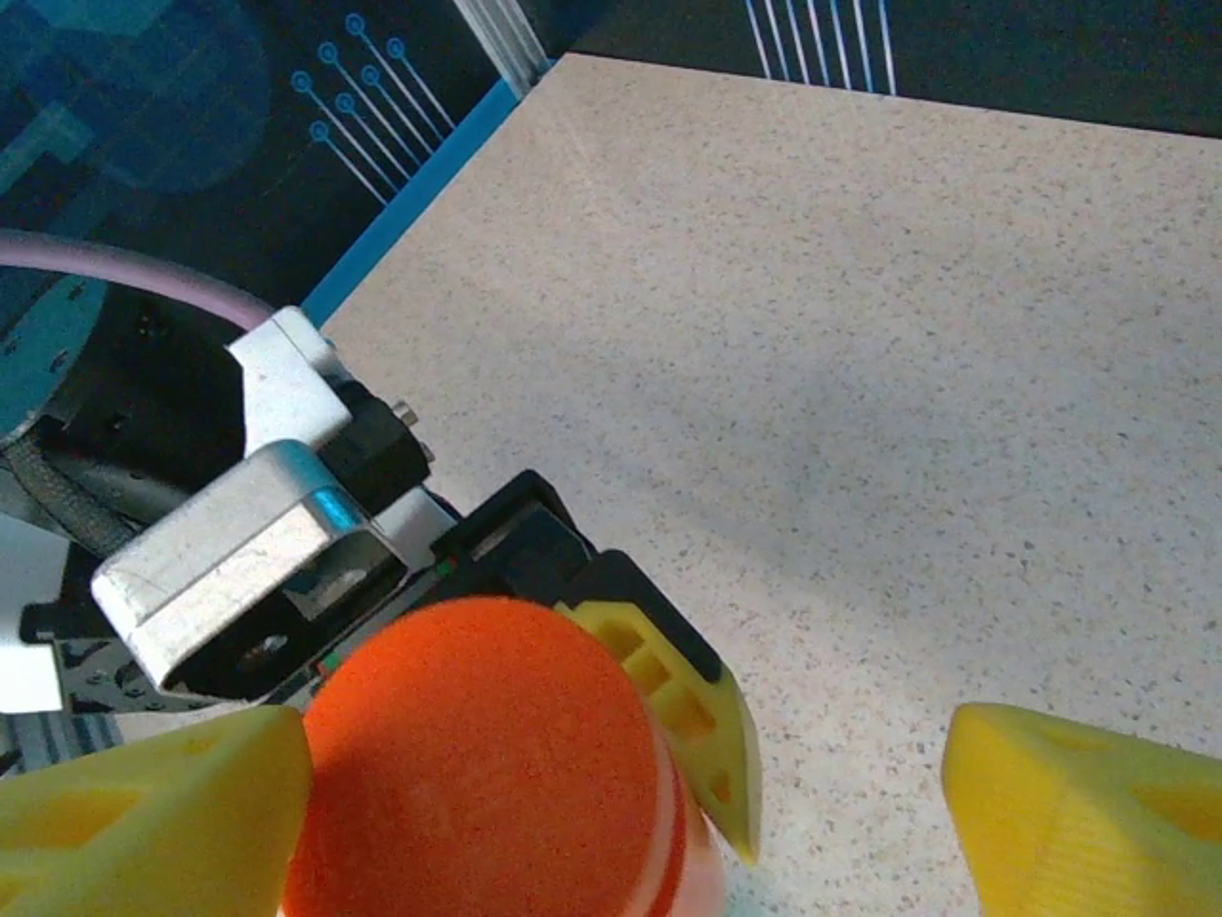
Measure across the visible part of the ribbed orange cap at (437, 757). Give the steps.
Actual span ≈ 4.5 cm
Opposite edges: (314, 757), (663, 757)
Span in pixels = 663 - 314 = 349 px
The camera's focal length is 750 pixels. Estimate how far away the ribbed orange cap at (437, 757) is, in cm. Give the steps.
Depth = focal length · actual span / span in pixels = 750 · 4.5 / 349 = 9.7 cm
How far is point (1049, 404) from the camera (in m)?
0.371
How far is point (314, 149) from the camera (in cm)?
70.5
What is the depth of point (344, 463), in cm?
13.8
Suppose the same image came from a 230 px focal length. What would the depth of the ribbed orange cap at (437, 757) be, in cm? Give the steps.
Depth = focal length · actual span / span in pixels = 230 · 4.5 / 349 = 3.0 cm
